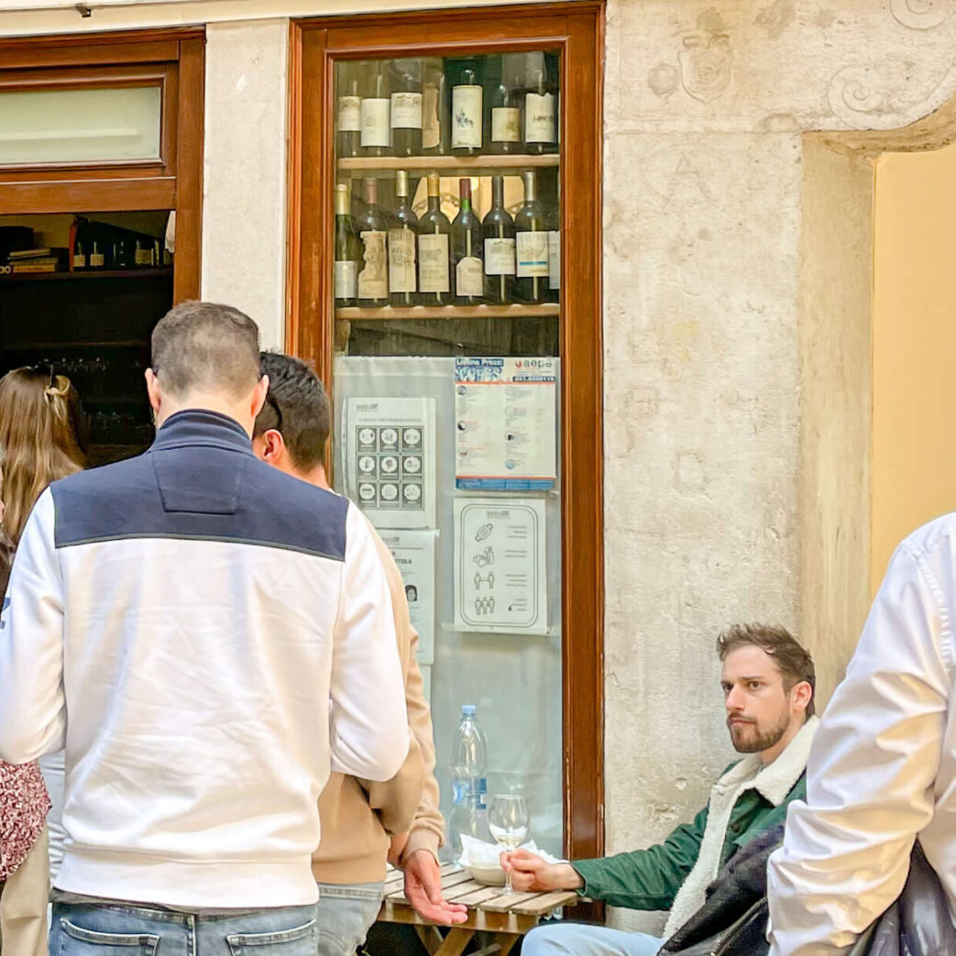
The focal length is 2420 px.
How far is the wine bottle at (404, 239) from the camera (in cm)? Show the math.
Edges: (402, 172), (401, 305)
Physical size ~ 37.2 cm
Apparent size = sqrt((402 - 401)**2 + (305 - 172)**2) = 133 px
Distance = focal length * physical size / apparent size = 2420 * 37.2 / 133 = 676.9 cm
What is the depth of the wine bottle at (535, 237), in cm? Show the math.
Edges: (531, 172), (535, 303)
Physical size ~ 36.0 cm
Apparent size = sqrt((535 - 531)**2 + (303 - 172)**2) = 131 px
Distance = focal length * physical size / apparent size = 2420 * 36.0 / 131 = 665.0 cm
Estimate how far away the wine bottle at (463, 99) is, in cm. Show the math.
Edges: (465, 57), (467, 153)
Physical size ~ 26.8 cm
Apparent size = sqrt((467 - 465)**2 + (153 - 57)**2) = 96 px
Distance = focal length * physical size / apparent size = 2420 * 26.8 / 96 = 675.6 cm
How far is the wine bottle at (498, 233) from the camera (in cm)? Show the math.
Edges: (496, 177), (501, 302)
Physical size ~ 34.5 cm
Apparent size = sqrt((501 - 496)**2 + (302 - 177)**2) = 125 px
Distance = focal length * physical size / apparent size = 2420 * 34.5 / 125 = 667.9 cm
